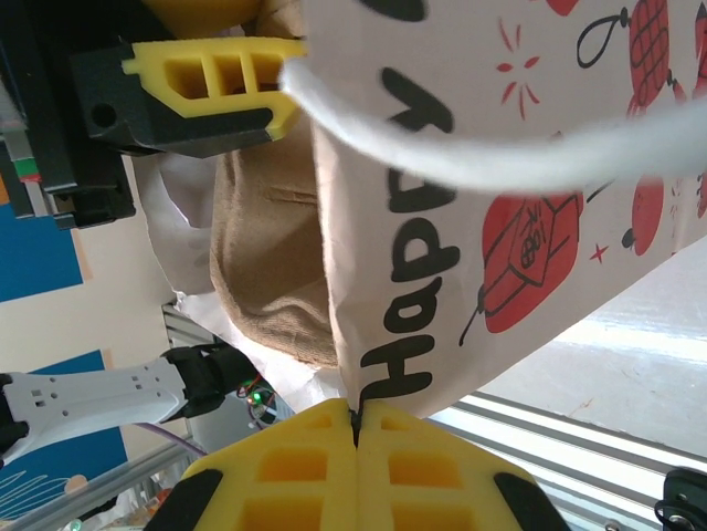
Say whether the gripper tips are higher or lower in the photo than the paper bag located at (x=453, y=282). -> The gripper tips are lower in the photo.
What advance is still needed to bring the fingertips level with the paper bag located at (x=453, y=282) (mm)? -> Something like 19 millimetres.
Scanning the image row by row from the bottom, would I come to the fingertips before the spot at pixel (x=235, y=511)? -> No.
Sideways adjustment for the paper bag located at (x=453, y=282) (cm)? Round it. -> About 2 centimetres to the right.
